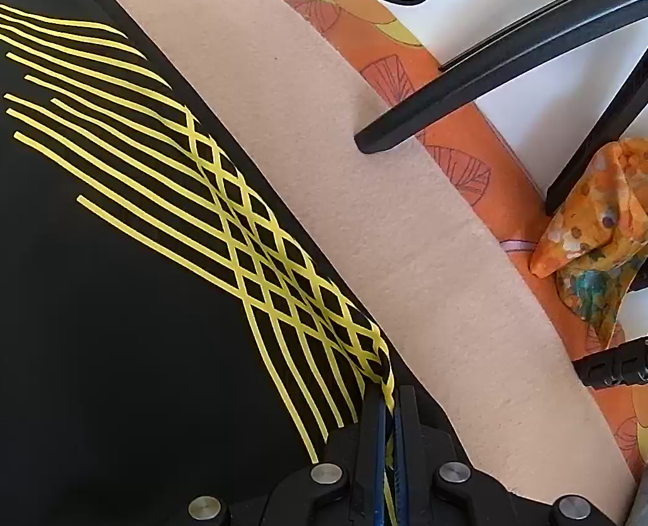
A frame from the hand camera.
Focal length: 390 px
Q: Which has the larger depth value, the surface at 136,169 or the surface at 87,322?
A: The surface at 136,169.
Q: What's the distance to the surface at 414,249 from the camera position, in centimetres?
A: Approx. 15.8cm.
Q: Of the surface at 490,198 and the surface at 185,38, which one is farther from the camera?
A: The surface at 490,198.
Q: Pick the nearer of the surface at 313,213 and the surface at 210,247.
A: The surface at 210,247.
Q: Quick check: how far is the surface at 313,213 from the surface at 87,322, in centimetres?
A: Approx. 8.9cm.
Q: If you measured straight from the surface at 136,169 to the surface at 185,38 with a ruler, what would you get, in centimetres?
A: Approx. 8.6cm.
